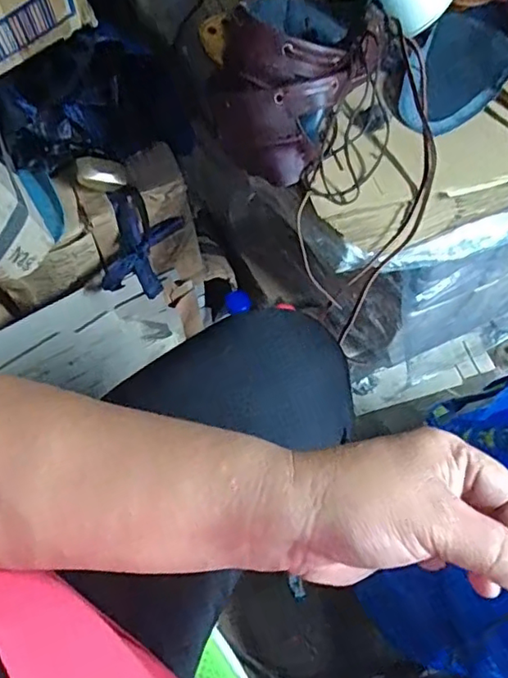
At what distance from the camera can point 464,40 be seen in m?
0.593

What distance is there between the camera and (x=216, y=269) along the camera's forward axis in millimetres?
739

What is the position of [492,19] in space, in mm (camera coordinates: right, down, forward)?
(241, -322, 601)

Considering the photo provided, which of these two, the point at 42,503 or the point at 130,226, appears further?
the point at 130,226

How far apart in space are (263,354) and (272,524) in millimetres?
222

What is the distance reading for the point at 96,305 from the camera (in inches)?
25.16

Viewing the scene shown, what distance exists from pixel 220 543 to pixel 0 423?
11.1 cm

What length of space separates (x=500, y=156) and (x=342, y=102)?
0.518 ft

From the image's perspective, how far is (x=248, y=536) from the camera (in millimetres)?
248

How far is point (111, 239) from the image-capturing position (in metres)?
0.613

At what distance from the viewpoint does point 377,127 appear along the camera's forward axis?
0.536m

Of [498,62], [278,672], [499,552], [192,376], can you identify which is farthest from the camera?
[278,672]

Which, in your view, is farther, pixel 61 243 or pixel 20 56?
pixel 61 243

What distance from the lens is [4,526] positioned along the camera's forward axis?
0.251 m

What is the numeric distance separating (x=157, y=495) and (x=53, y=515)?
46mm

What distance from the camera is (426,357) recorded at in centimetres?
89.1

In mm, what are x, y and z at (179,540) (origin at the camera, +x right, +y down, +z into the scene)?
(-33, 88, 255)

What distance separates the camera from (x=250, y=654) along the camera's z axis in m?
0.704

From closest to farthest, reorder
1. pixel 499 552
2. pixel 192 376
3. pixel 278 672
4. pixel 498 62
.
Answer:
pixel 499 552, pixel 192 376, pixel 498 62, pixel 278 672

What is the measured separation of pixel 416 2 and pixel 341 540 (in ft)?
1.716

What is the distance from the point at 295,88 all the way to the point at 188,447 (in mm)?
324

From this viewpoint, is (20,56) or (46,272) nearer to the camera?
(20,56)

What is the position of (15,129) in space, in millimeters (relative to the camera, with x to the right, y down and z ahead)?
(-222, -194, 547)
